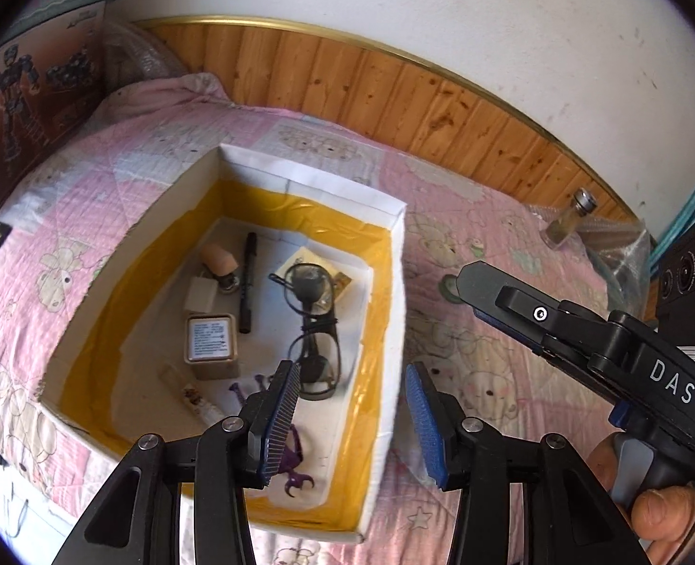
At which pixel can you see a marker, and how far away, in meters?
(247,282), 0.314 meters

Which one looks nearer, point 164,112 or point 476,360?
point 476,360

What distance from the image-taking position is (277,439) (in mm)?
78

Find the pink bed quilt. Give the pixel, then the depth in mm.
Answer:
(472, 348), 367 mm

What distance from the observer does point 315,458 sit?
0.238 meters

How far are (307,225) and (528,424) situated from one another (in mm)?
404

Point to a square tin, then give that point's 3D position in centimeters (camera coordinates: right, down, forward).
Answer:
(211,343), at (-11.6, 5.1, 22.8)

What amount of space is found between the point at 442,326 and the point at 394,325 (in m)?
0.177

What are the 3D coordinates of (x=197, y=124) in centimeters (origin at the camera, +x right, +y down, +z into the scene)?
(-31.7, -33.6, 49.7)

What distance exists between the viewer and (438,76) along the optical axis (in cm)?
49.7

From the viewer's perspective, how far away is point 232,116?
1.801ft

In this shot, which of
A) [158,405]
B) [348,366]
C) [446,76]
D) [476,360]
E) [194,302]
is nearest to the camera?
[158,405]

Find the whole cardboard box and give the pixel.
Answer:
(392,225)

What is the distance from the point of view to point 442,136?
612 mm

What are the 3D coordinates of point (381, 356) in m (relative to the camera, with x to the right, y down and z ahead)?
(0.027, 0.059, 0.228)

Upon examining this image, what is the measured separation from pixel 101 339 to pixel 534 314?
27.7 cm

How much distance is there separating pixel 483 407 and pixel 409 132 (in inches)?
23.48

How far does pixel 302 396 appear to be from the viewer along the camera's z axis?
26.8cm

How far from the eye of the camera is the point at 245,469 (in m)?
0.062

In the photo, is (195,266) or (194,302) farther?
(195,266)

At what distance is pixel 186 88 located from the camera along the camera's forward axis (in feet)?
1.639
